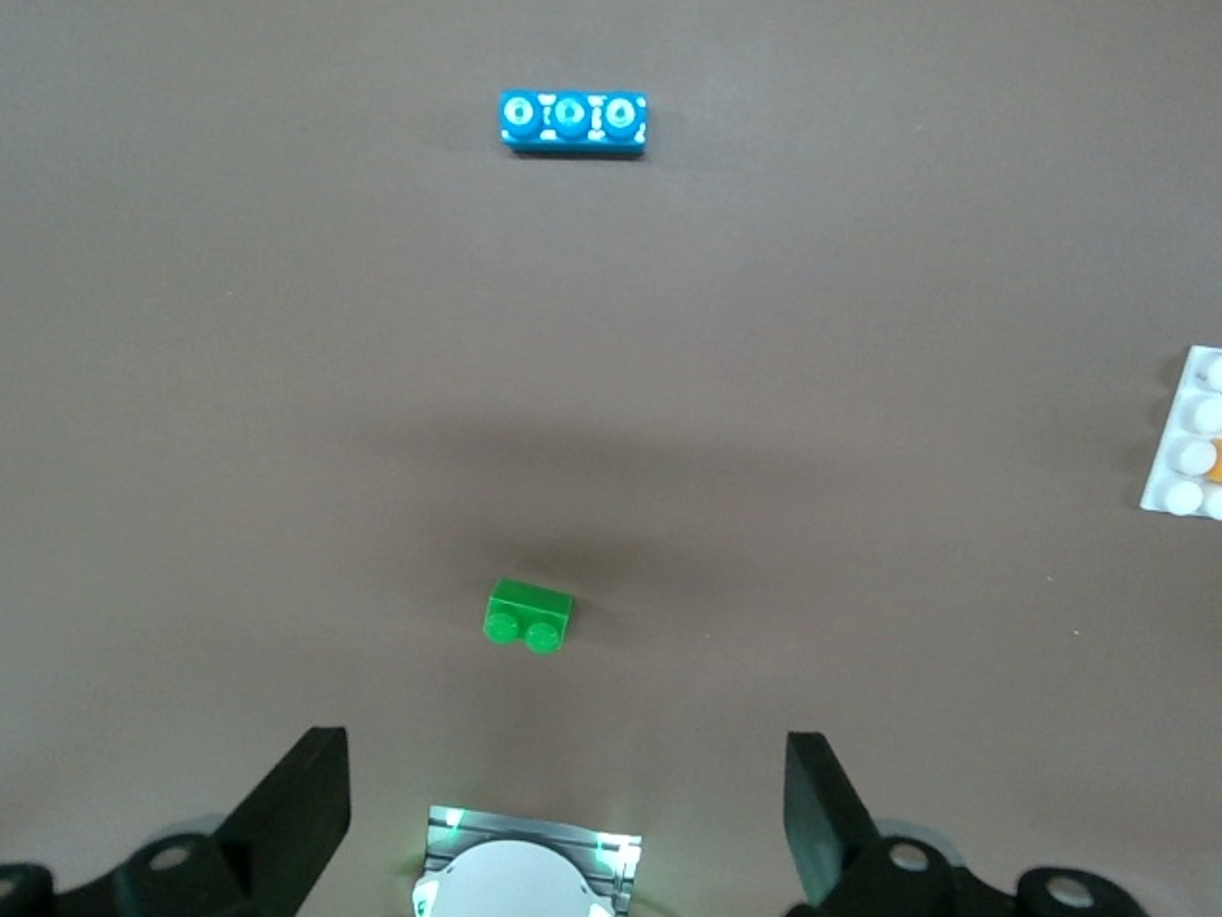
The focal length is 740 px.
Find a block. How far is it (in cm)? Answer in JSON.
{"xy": [579, 123], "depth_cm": 47.2}
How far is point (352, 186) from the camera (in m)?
0.525
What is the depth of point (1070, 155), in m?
0.503
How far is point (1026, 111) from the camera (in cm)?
49.6
